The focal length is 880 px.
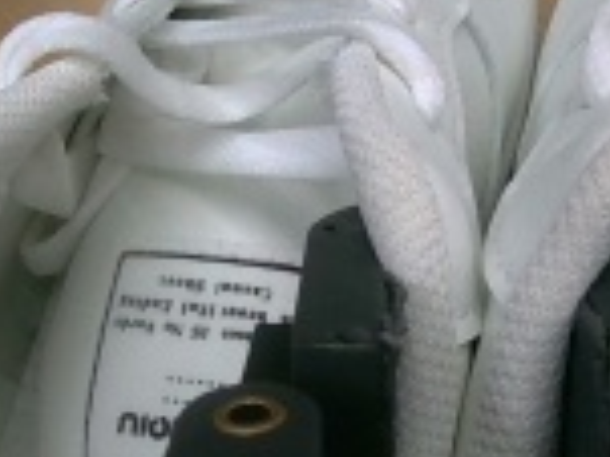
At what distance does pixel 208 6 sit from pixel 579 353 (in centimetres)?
10.7

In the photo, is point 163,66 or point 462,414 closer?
point 462,414

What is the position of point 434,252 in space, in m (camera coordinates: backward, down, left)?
(-0.094, 0.003, -0.014)

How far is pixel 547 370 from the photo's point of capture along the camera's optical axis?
86 millimetres

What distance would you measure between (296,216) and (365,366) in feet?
0.200

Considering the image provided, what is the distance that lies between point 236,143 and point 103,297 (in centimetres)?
3.1

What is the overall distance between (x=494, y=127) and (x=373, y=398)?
9.1 cm

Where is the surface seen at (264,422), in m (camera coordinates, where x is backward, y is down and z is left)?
(-0.073, 0.016, 0.003)

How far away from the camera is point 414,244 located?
9.4 cm

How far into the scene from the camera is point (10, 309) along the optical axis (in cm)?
13.6

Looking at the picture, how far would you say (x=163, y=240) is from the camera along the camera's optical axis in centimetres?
14.0

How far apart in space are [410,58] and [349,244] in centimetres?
4.7

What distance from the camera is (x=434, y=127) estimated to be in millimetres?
124

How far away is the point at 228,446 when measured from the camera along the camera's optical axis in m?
0.068

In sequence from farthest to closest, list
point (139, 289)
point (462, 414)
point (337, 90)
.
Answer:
point (139, 289) → point (337, 90) → point (462, 414)

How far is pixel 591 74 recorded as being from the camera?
0.410 ft

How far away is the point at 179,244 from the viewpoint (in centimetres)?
13.9

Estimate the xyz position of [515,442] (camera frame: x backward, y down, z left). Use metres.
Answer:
(-0.087, 0.022, -0.021)

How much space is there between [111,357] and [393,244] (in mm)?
57

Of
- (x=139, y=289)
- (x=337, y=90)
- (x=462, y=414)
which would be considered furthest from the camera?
(x=139, y=289)

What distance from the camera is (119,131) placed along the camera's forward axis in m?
0.145
